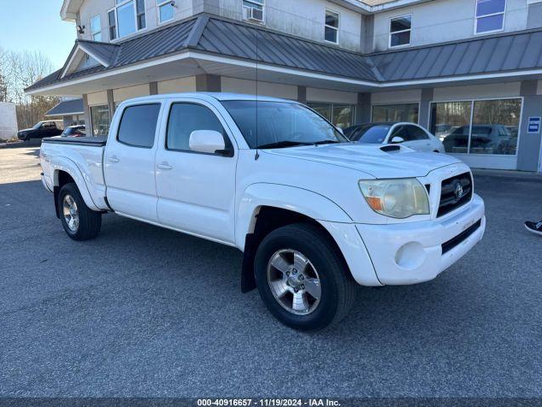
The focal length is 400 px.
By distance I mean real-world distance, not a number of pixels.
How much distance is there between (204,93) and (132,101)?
4.26 feet

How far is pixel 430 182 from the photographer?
300 cm

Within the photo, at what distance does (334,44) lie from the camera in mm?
16245

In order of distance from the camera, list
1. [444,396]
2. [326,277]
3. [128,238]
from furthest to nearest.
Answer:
1. [128,238]
2. [326,277]
3. [444,396]

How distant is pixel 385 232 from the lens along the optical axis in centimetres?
273

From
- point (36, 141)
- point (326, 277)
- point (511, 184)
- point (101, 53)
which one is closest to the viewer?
point (326, 277)

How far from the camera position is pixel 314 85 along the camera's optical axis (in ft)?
49.5

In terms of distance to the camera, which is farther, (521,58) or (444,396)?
(521,58)

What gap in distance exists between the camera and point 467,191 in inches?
143

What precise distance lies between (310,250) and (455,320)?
1.51 metres

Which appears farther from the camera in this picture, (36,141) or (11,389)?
(36,141)

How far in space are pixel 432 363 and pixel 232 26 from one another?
11.2 meters

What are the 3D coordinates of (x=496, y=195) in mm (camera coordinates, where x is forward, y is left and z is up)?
(9582, -5403, 194)

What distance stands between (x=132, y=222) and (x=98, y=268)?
7.42ft

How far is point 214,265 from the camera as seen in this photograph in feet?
15.8

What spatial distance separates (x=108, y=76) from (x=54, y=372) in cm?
1207

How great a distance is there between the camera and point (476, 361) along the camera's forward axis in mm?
2858

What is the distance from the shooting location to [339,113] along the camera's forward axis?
17150 mm

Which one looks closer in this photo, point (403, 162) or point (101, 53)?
point (403, 162)

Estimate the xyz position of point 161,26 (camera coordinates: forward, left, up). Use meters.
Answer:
(13.37, 3.67, 5.90)

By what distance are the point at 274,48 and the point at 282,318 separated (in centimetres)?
1065

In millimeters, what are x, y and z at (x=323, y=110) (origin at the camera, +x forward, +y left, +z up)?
(16402, -2157, 3804)

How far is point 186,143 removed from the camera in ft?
13.6
